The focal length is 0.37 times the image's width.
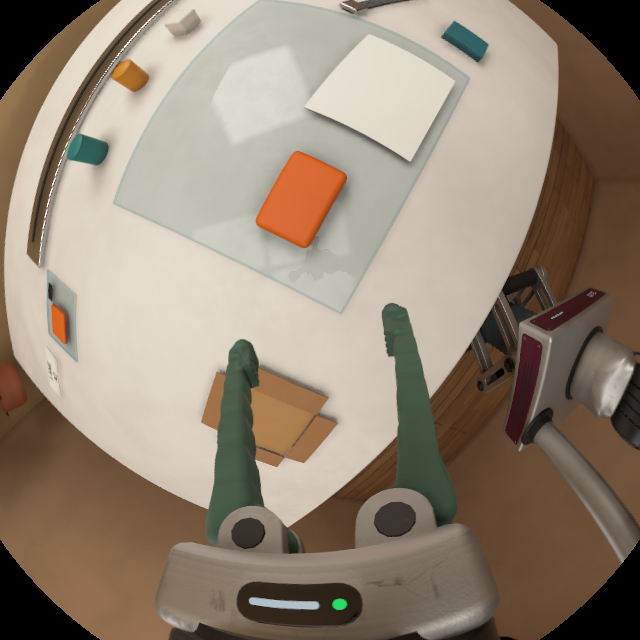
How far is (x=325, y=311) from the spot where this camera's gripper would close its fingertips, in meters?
0.207

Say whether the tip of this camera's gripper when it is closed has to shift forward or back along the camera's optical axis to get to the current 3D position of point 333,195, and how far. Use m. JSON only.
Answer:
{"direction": "forward", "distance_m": 0.120}

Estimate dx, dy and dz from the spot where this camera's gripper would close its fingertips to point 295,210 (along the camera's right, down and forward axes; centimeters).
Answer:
(-3.2, -16.3, 12.5)

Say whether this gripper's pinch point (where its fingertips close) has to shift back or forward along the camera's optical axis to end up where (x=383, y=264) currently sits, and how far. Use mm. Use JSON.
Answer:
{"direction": "forward", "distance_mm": 181}

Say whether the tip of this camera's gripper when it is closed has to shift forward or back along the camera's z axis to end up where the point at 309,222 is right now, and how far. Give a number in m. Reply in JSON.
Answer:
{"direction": "forward", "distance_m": 0.131}

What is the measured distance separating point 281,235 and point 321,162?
0.399ft

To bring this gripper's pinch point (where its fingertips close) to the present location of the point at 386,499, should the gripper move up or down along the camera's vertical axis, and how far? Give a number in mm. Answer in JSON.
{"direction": "down", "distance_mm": 30}

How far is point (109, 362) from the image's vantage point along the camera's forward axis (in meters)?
0.406

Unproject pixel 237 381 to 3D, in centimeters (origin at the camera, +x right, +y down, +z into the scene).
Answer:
(-4.5, 3.3, 11.9)

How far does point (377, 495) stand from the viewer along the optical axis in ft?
0.144

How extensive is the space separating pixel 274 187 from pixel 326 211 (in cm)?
8.2

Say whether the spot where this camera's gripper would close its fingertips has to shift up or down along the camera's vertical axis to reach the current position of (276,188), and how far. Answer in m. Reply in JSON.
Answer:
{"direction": "up", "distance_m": 0.195}

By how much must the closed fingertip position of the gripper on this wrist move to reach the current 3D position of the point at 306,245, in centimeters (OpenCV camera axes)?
(-1.7, -11.7, 14.5)

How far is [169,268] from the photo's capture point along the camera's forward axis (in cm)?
34.5

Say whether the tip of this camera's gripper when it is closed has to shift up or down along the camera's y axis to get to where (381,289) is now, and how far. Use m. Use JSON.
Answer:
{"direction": "up", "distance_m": 0.061}

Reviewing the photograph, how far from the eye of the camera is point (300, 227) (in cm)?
30.6

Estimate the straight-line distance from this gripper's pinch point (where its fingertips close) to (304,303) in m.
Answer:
0.205

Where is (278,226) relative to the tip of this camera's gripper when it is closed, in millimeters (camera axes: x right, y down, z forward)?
(-56, -142, 131)

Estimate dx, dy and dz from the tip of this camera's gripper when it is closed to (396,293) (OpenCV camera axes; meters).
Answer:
(0.128, -0.056, 0.197)
